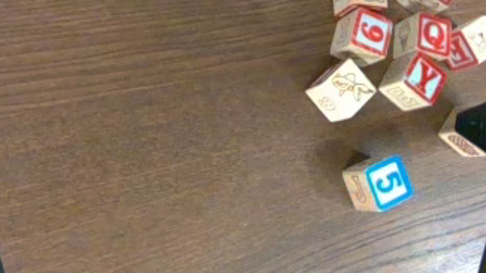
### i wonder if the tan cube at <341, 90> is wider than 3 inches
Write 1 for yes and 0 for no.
0

